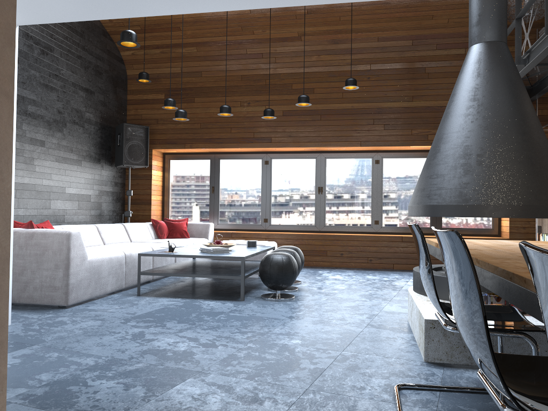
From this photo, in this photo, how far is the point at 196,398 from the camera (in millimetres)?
2177

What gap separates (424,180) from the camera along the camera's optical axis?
12.1ft

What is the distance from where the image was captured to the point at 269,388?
2324 mm

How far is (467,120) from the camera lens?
351cm

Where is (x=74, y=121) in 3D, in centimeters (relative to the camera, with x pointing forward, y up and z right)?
(694, 121, -292)

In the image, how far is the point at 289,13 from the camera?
7.10 m

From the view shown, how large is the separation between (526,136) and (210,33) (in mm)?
5591

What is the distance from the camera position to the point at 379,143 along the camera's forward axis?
7.60m

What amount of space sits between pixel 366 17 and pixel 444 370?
576cm

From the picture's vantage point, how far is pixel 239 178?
8.52 meters

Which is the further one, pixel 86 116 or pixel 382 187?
pixel 382 187

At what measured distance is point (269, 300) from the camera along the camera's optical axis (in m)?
4.68

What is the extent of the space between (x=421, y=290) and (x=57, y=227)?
384 cm

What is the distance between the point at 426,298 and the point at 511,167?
1097 millimetres

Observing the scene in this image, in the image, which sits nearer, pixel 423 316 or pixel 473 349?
pixel 473 349

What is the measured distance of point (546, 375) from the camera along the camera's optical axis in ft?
4.42

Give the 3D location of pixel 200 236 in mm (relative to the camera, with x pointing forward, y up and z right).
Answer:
(7807, -522, -1211)

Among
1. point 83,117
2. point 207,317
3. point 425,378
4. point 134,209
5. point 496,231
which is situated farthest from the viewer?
point 134,209

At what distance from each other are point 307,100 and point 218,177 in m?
2.97

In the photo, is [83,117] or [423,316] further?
[83,117]

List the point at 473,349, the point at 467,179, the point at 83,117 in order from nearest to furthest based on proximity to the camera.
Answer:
the point at 473,349, the point at 467,179, the point at 83,117

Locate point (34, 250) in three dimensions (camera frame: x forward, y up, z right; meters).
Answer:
(4.19, -0.41, -2.11)

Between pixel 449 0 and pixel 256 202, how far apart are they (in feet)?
14.2
